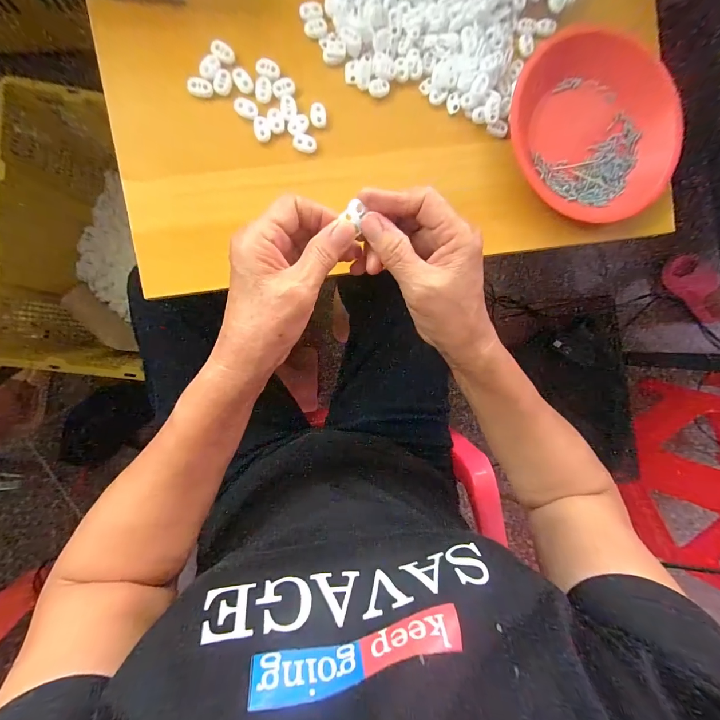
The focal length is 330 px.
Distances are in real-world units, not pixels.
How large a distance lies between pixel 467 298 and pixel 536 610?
0.621ft

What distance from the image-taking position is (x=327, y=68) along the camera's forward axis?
0.33 meters

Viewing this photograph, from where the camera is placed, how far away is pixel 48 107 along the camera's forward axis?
59.4 cm

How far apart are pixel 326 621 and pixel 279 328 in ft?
0.56

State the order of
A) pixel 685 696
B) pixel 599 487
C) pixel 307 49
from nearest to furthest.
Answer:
pixel 685 696 → pixel 599 487 → pixel 307 49

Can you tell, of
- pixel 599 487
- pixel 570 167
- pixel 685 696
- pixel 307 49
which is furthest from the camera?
pixel 570 167

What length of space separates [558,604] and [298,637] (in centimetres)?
14.7

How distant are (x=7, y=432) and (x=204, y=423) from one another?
802mm

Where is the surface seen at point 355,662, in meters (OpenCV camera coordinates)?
(-0.002, 0.154, 0.169)

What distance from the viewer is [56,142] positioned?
62.0 cm

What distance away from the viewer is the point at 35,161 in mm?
594

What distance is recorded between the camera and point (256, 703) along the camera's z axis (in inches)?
5.89

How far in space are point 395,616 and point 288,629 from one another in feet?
0.19

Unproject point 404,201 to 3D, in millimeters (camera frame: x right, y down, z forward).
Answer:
(30, -106, 222)

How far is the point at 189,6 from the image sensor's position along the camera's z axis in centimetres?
31.6

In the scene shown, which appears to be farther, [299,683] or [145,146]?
[145,146]

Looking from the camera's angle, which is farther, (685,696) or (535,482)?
(535,482)

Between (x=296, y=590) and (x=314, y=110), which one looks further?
(x=314, y=110)

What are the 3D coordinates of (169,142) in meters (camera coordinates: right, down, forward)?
(-0.178, -0.204, 0.310)

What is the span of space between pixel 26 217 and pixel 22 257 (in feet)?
0.23

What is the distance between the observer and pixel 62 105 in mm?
610

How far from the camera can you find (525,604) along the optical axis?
0.19 meters

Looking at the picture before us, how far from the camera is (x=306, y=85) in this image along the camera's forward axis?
0.33 m
